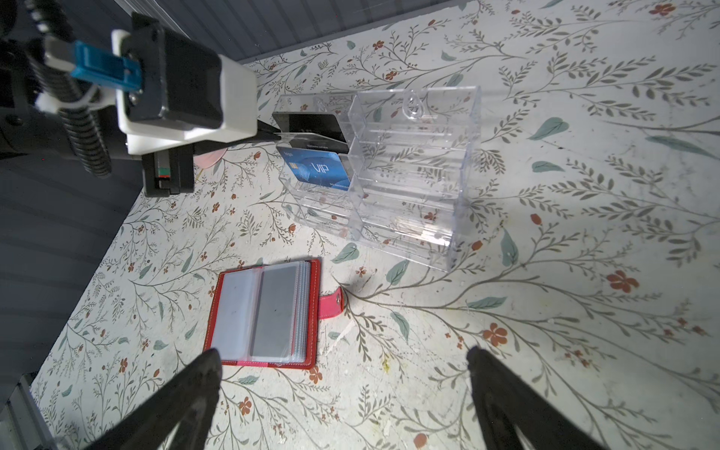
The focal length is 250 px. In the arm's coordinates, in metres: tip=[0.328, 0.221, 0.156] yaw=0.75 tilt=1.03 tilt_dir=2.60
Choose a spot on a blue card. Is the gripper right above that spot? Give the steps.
Blue card: pixel (316, 166)
Going straight down, the gripper lands at: (421, 368)
Offset right in the image ~ -0.071 m
Offset up in the image ~ 0.167 m
Image right, in the arm's axes = (cos(yaw), sin(yaw)) = (cos(0.75), sin(0.75)) = (0.732, 0.682)
Image up, in the arm's axes = (-sin(yaw), cos(yaw)) = (-0.682, 0.732)
Move = offset right * image right + offset up * image up = -0.071 * (0.732, 0.682) + 0.167 * (-0.682, 0.732) = (-0.166, 0.074) m
New position = tip + move = (0.328, 0.221) + (-0.166, 0.074) = (0.162, 0.295) m
Length of the move = sqrt((-0.166)**2 + 0.074**2) = 0.182 m
Lined up (within 0.02 m)? 0.182 >= 0.02, so no
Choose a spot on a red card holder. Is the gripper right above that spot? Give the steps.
Red card holder: pixel (333, 302)
Going straight down, the gripper lands at: (421, 368)
Offset right in the image ~ -0.080 m
Offset up in the image ~ 0.054 m
Image right, in the arm's axes = (cos(yaw), sin(yaw)) = (cos(0.75), sin(0.75)) = (0.732, 0.682)
Image up, in the arm's axes = (-sin(yaw), cos(yaw)) = (-0.682, 0.732)
Move = offset right * image right + offset up * image up = -0.080 * (0.732, 0.682) + 0.054 * (-0.682, 0.732) = (-0.095, -0.015) m
New position = tip + move = (0.328, 0.221) + (-0.095, -0.015) = (0.233, 0.206) m
Length of the move = sqrt((-0.095)**2 + (-0.015)**2) = 0.096 m
Lined up (within 0.02 m)? 0.096 >= 0.02, so no
